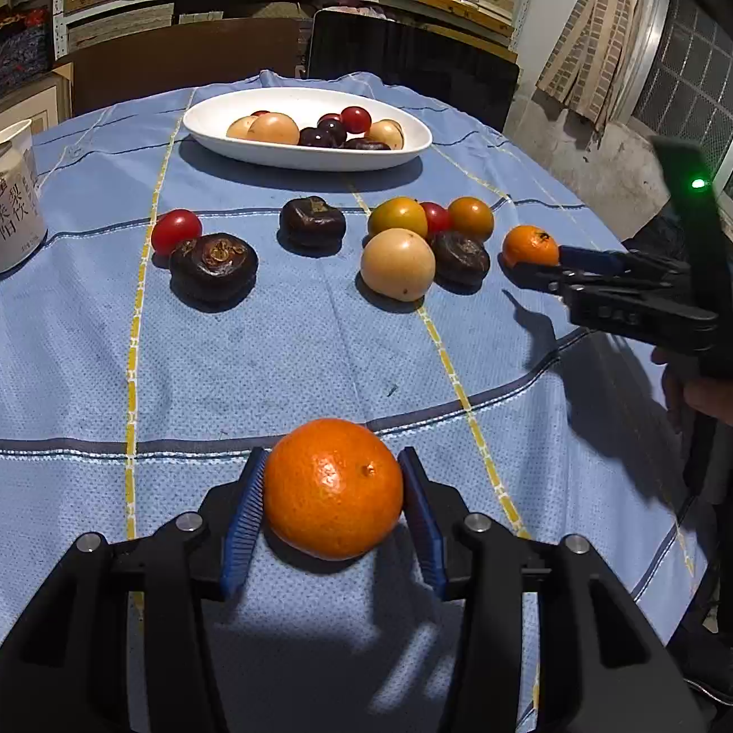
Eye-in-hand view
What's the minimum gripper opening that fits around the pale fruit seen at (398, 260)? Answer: 40 mm
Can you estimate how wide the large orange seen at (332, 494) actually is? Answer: 42 mm
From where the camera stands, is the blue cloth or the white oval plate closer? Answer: The blue cloth
